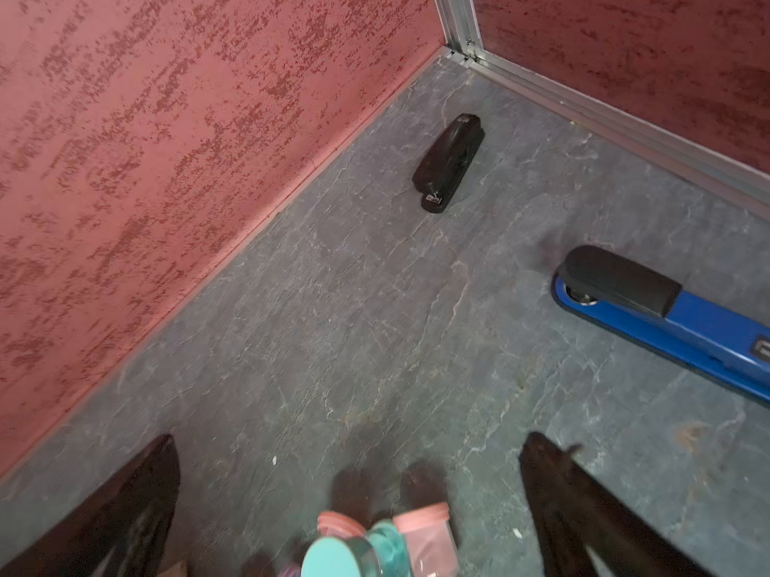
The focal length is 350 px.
Which direction should a lid resting on the black stapler at pixel (448, 158) be shifted in the image to cover the blue stapler at pixel (632, 300) instead, right or left?
right

If the only one of the blue stapler at pixel (632, 300) and the black stapler at pixel (448, 158) left unmoved is the one nearest the lens, is the blue stapler at pixel (632, 300) left unmoved?
yes

If x runs from the photo's left edge rightward, is the black stapler at pixel (448, 158)'s x minus the blue stapler at pixel (632, 300)'s x positive?
no

If a radar at the camera scanned the scene, which of the black stapler at pixel (448, 158) or the blue stapler at pixel (632, 300) would give the shorter echo delay?
the blue stapler

